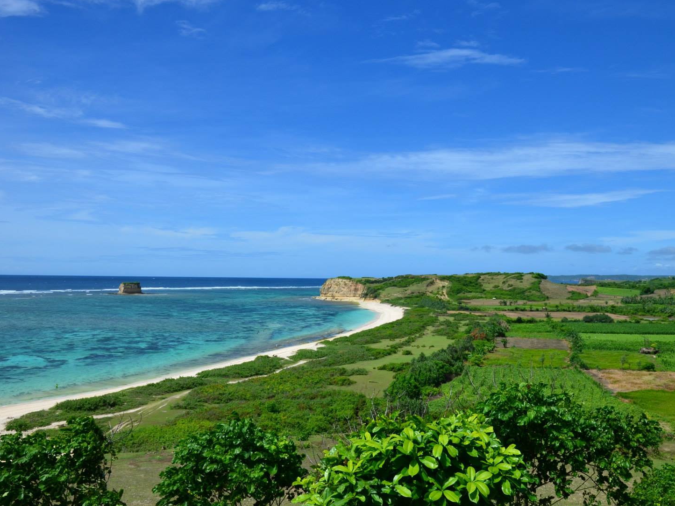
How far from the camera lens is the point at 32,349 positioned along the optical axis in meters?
47.3

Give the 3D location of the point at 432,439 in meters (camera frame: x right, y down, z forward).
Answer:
(1.12, 2.17, 5.41)

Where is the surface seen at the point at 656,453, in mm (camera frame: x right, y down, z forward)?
(13976, 8855, 19534)

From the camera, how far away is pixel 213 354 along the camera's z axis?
46.8 metres

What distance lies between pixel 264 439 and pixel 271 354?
3750 centimetres

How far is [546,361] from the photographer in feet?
145

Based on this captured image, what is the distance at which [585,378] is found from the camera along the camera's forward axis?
3714 centimetres

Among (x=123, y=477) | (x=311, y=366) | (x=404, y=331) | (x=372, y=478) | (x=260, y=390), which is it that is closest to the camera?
(x=372, y=478)

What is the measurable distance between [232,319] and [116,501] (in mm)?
71802

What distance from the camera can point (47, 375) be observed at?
120ft

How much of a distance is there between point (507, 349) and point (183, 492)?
154ft

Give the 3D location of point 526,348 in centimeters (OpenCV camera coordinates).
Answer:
(2143, 1093, 5149)

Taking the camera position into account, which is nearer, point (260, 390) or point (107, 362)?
point (260, 390)

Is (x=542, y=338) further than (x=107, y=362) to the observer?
Yes

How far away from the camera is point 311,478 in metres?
5.99

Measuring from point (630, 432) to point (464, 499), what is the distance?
699 cm

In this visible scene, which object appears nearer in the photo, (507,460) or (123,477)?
(507,460)

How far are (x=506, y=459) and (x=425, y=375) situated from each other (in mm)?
29277

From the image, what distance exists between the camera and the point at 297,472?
30.4 ft

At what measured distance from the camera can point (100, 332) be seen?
60.2 m

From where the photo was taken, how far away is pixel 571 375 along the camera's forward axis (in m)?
37.9

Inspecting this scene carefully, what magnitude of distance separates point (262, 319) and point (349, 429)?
200ft

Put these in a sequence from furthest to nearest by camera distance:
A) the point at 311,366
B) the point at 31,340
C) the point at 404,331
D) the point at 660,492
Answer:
the point at 404,331, the point at 31,340, the point at 311,366, the point at 660,492
